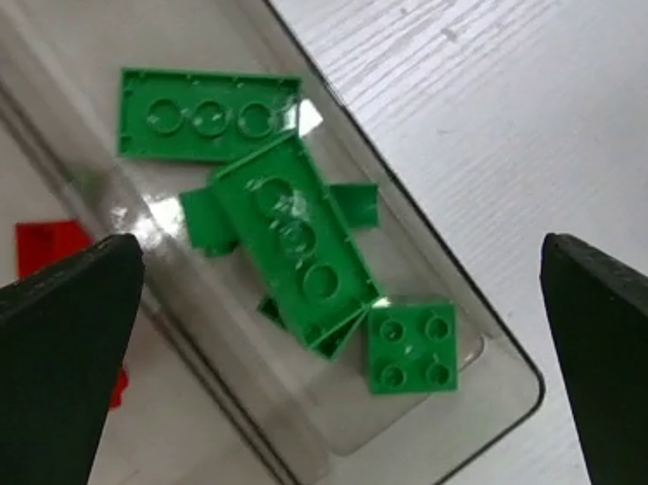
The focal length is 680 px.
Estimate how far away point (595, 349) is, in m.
0.116
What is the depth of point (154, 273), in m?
0.247
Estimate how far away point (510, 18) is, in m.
0.262
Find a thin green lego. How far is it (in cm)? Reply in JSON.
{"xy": [178, 114], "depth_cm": 23.8}
